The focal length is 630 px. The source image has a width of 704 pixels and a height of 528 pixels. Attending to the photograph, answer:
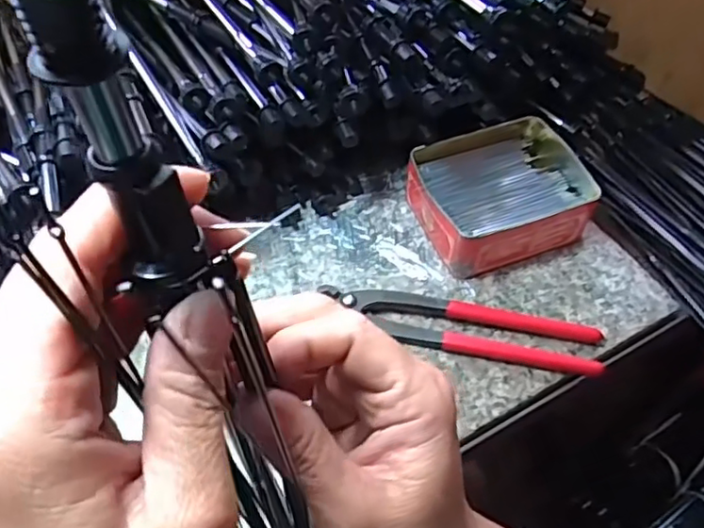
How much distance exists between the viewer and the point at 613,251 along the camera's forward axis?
0.483m

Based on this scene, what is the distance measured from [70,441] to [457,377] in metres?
0.325

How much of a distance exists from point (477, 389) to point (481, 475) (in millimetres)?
694

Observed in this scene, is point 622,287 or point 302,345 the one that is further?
point 622,287

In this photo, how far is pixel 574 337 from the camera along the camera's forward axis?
1.425 ft

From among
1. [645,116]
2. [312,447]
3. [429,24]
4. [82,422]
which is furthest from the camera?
[645,116]

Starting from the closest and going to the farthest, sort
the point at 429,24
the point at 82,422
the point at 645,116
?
1. the point at 82,422
2. the point at 429,24
3. the point at 645,116

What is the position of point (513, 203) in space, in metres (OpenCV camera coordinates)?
(0.125, -0.047, 0.487)

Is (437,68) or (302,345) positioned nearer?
(302,345)

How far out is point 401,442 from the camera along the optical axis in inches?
8.13

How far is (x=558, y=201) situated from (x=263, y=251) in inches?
9.20

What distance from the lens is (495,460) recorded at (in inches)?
40.60

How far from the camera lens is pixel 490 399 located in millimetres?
412

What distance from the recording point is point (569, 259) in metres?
0.479

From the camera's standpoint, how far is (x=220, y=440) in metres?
0.148

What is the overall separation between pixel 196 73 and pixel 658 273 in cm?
38.5

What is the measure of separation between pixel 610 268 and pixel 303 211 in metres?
0.242

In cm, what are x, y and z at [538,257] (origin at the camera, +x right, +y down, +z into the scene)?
(14.4, -0.5, 48.2)

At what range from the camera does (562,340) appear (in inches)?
17.23

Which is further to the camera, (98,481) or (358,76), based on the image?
(358,76)

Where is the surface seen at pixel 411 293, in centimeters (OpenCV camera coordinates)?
(4.3, 2.2, 45.6)

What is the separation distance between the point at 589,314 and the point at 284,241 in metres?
0.234

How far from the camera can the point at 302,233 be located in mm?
495
